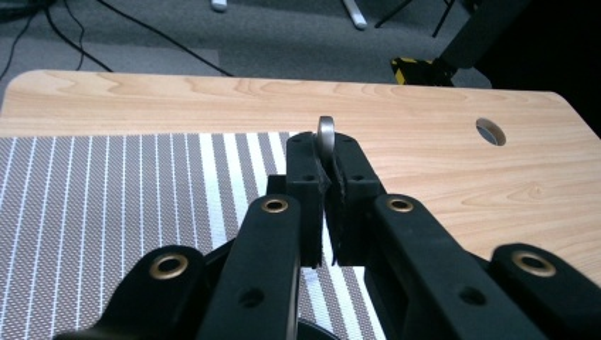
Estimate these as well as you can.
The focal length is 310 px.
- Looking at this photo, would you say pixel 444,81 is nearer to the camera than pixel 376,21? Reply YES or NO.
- YES.
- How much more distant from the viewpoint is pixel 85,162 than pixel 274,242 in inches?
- 7.2 inches.
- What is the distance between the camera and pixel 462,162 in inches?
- 15.1 inches.
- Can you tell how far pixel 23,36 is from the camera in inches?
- 43.0 inches.
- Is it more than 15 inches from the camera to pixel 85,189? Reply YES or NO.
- NO.
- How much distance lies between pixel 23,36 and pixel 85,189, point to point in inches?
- 50.5 inches.
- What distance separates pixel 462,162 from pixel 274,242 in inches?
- 15.1 inches.
